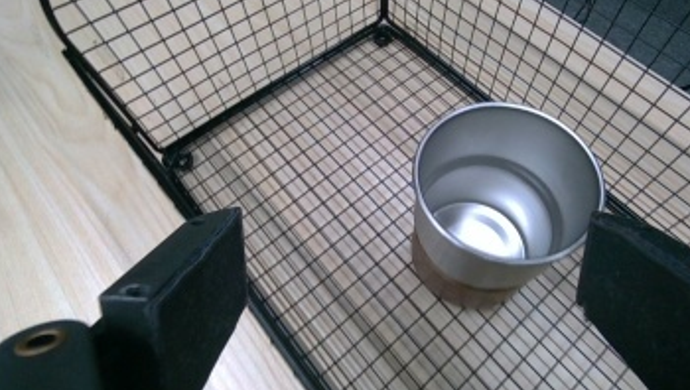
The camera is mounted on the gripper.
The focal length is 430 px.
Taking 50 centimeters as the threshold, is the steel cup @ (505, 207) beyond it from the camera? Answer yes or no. No.
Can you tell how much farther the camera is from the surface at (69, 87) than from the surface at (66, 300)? 8.1 centimeters.
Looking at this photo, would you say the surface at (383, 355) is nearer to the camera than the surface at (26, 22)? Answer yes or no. Yes.
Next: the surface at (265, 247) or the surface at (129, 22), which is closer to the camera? The surface at (265, 247).
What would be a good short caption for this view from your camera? Metal cup in a black wire basket
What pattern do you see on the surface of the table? Light wood grain
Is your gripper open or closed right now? Your gripper is open, with its two fingers spread apart.
